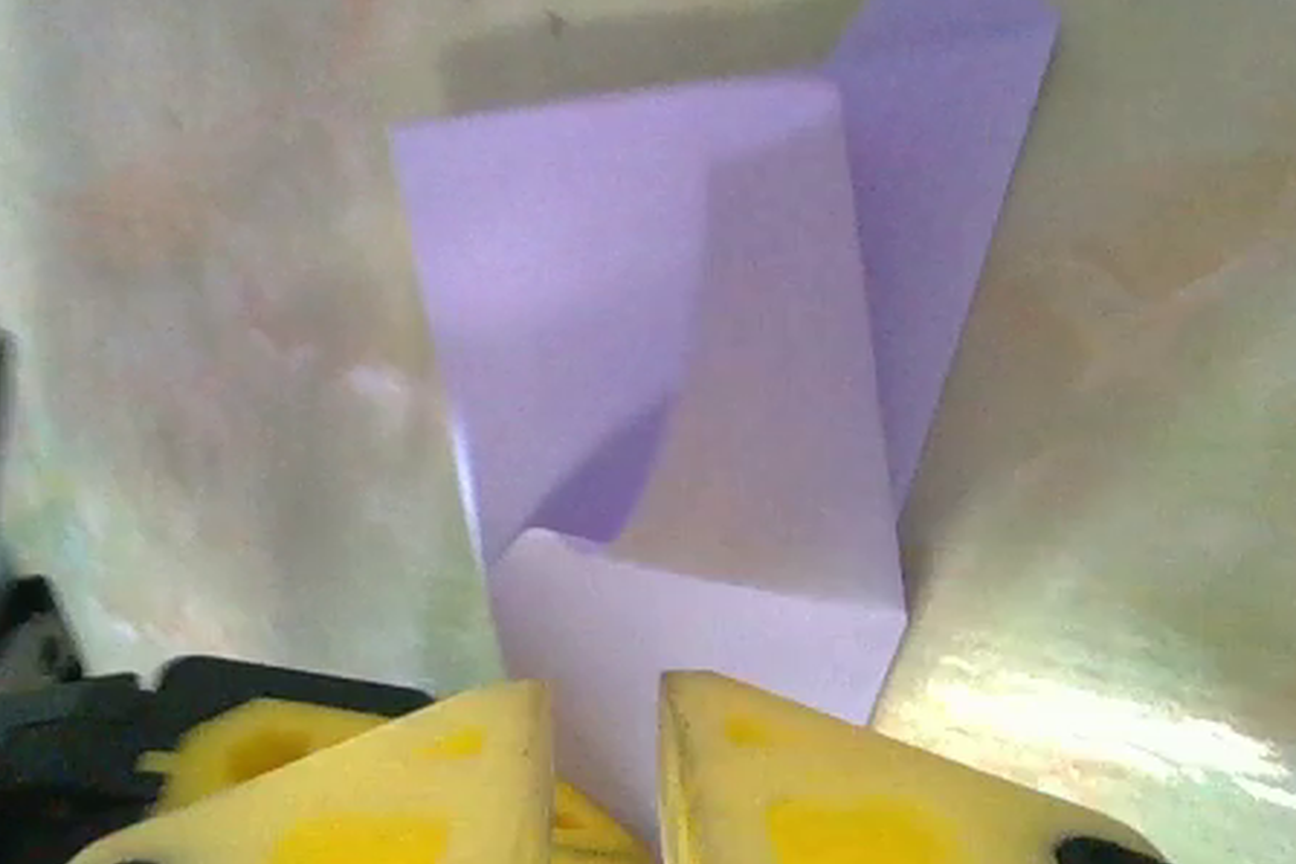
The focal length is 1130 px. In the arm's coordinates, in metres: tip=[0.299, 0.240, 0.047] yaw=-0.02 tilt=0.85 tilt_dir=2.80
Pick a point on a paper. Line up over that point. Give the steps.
Paper: at (700, 291)
Where the gripper would land: (845, 593)
Offset right in the picture ~ -0.020 m
Offset up in the picture ~ 0.029 m
Picture right, in the arm's axes = (cos(yaw), sin(yaw)) = (cos(-0.02), sin(-0.02)) = (1.000, -0.020)
Picture up, in the arm's axes = (-sin(yaw), cos(yaw)) = (0.020, 1.000)
Move = offset right * picture right + offset up * picture up = -0.020 * (1.000, -0.020) + 0.029 * (0.020, 1.000) = (-0.019, 0.029) m
Target = tip + move = (0.299, 0.240) + (-0.019, 0.029) = (0.280, 0.269) m
Length of the move = sqrt((-0.019)**2 + 0.029**2) = 0.035 m
Lined up before moving (within 0.02 m)? 0.035 >= 0.02, so no
